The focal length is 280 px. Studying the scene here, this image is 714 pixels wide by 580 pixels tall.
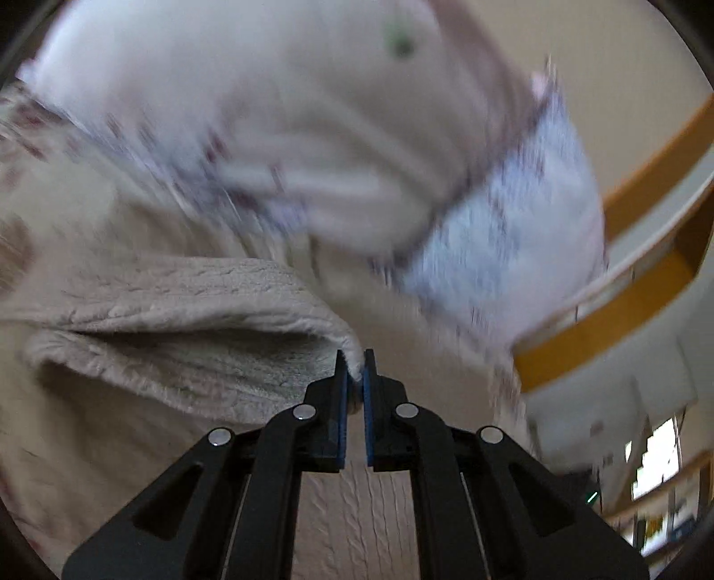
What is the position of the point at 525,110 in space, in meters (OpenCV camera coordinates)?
(0.220, -0.234, 0.244)

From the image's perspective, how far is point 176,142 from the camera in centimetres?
16.2

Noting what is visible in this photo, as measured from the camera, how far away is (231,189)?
8.68 inches

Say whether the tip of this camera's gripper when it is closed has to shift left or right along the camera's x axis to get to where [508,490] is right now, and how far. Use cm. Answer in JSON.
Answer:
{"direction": "right", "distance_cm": 3.6}

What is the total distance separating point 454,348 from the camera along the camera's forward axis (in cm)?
41.5

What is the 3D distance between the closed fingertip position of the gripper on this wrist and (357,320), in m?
0.15

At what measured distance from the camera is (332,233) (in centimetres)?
26.1

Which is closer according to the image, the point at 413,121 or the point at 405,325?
the point at 413,121

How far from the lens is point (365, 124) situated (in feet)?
0.63

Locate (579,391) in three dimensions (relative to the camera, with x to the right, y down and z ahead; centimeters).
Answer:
(158.2, 70.6, 134.5)

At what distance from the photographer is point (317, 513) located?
135mm

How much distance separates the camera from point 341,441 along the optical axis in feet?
0.23

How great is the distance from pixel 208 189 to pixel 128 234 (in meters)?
0.10

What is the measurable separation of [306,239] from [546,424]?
7.518 feet

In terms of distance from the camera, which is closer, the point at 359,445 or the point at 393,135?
the point at 359,445

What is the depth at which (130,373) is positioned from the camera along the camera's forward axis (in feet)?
0.33

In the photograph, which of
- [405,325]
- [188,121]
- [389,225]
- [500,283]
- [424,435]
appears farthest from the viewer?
[500,283]

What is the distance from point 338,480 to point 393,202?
0.827 ft

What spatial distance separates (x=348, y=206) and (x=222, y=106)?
0.14 m

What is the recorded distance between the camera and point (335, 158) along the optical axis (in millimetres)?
210

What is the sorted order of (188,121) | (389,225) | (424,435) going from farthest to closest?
(389,225) → (188,121) → (424,435)

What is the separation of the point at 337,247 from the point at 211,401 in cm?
19.2

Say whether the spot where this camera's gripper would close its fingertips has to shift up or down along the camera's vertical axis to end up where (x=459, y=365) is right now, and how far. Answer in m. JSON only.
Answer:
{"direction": "down", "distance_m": 0.081}

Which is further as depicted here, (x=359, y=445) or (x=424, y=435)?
(x=359, y=445)

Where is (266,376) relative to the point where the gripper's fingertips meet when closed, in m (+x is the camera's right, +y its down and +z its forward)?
(-0.050, 0.013, 0.013)

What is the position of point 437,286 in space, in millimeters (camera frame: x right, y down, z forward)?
(120, -8, 386)

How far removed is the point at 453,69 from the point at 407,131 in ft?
0.27
